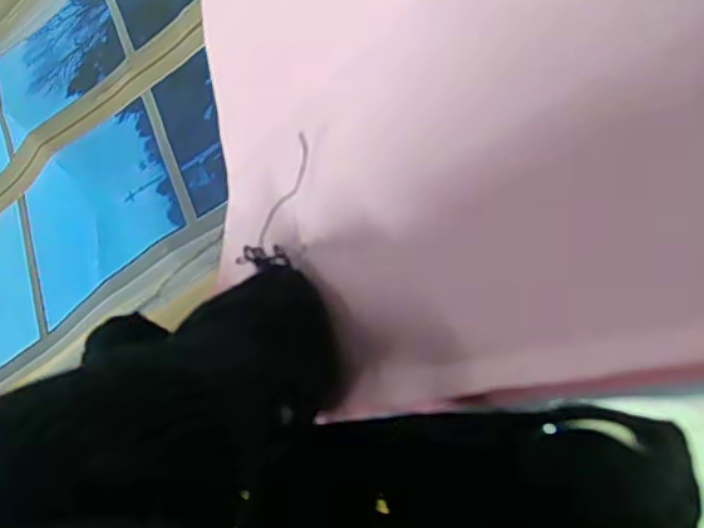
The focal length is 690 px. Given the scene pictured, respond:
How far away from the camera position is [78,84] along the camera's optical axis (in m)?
0.81

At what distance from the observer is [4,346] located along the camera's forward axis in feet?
2.18

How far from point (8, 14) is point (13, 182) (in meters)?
0.32

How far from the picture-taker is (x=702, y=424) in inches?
16.69

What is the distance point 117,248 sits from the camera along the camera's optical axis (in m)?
0.66

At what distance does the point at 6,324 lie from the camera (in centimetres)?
67.9

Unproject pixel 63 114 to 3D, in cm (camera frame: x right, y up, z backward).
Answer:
(-34.5, 18.1, -79.1)

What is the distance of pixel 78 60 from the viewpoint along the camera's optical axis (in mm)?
824

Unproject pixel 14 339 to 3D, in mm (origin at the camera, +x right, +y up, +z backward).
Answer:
(-353, -76, -662)

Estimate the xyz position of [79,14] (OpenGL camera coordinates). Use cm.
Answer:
(-35.1, 32.2, -86.7)

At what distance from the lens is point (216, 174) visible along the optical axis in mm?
651

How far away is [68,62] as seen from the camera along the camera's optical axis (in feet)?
2.73

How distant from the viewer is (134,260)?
25.33 inches
